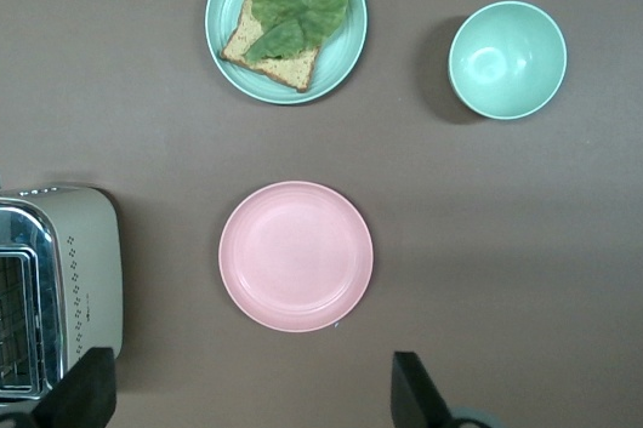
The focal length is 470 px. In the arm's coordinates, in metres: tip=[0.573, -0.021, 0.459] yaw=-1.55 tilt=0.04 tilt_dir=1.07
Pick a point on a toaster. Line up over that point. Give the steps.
Toaster: at (39, 249)
Where the gripper would land: (290, 223)
Error right in the picture ~ -0.239 m
Error up in the picture ~ -0.001 m
Picture right, in the arm's axes = (cos(yaw), sin(yaw)) = (cos(-1.55), sin(-1.55)) = (0.021, -1.000)
Picture up, in the arm's axes = (-sin(yaw), cos(yaw)) = (1.000, 0.021)
Move = error right * picture right + error up * picture up = -0.239 * (0.021, -1.000) + (-0.001) * (1.000, 0.021) = (-0.006, 0.239) m
Goal = tip + move = (0.573, -0.021) + (-0.006, 0.239) = (0.567, 0.218) m
Distance to move = sqrt((-0.006)**2 + 0.239**2) = 0.239 m
Lined up to begin with (within 0.02 m)? 0.239 >= 0.02, so no
